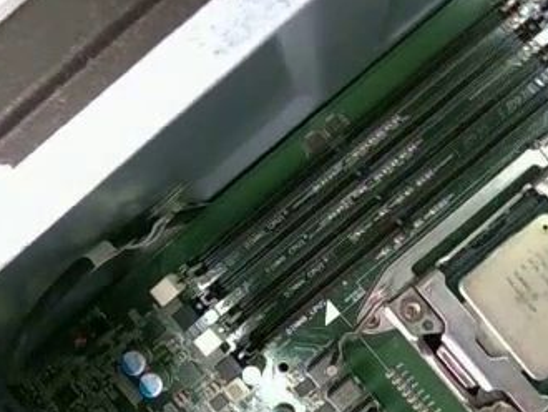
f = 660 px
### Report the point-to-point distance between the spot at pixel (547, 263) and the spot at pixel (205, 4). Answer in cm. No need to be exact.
~17 cm

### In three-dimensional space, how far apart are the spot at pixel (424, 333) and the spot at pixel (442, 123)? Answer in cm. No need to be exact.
~7 cm

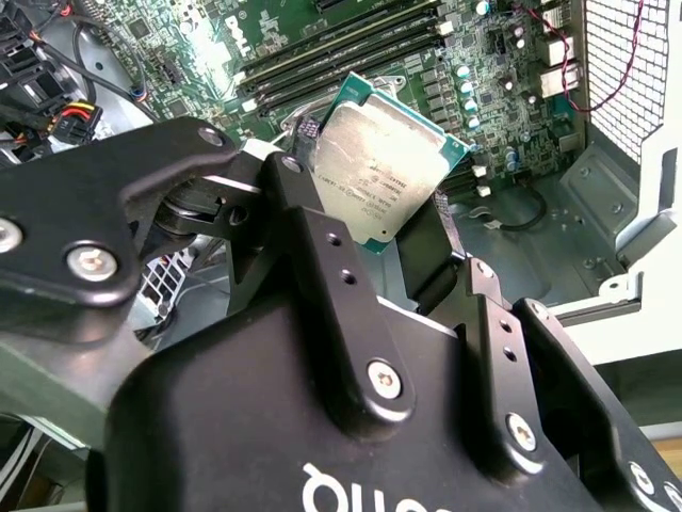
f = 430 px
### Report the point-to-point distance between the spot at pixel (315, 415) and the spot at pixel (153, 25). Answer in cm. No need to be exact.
~32 cm

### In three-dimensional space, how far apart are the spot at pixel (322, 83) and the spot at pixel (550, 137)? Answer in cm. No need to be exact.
~18 cm

